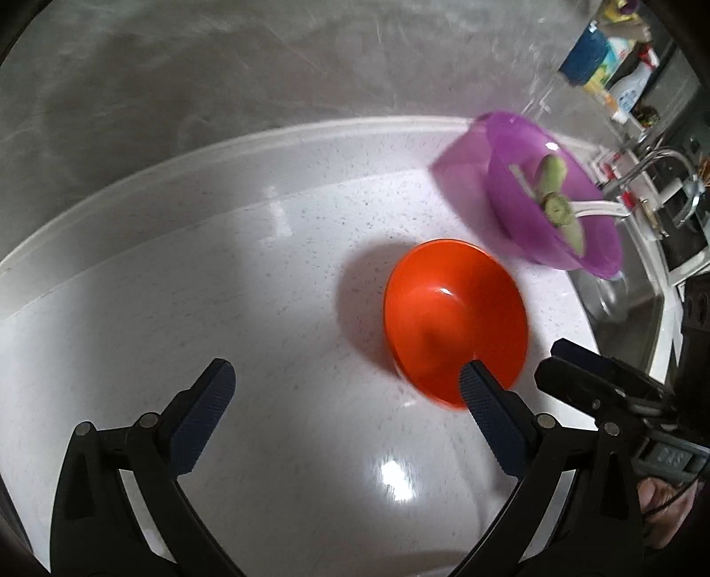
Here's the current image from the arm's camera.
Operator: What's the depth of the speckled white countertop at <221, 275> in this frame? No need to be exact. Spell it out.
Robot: One hundred eighty-nine millimetres
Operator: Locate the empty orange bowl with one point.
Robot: <455, 320>
